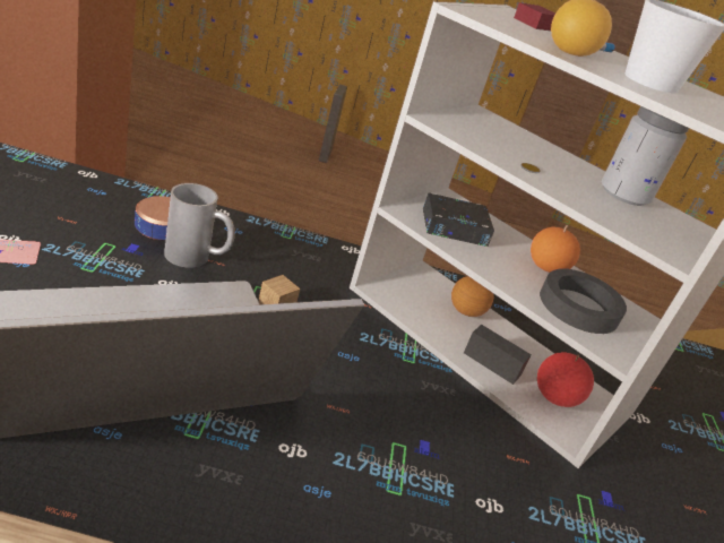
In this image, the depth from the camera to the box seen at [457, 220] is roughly thirty-seven inches.
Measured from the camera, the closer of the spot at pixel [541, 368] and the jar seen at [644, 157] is the jar seen at [644, 157].
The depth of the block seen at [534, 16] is thirty-three inches.
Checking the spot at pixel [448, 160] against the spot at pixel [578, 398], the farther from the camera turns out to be the spot at pixel [448, 160].
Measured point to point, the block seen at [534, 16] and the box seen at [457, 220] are eleven inches apart.
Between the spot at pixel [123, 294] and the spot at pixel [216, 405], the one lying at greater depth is the spot at pixel [123, 294].
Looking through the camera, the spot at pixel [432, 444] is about thirty-two inches away.
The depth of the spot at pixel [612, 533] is thirty-one inches.
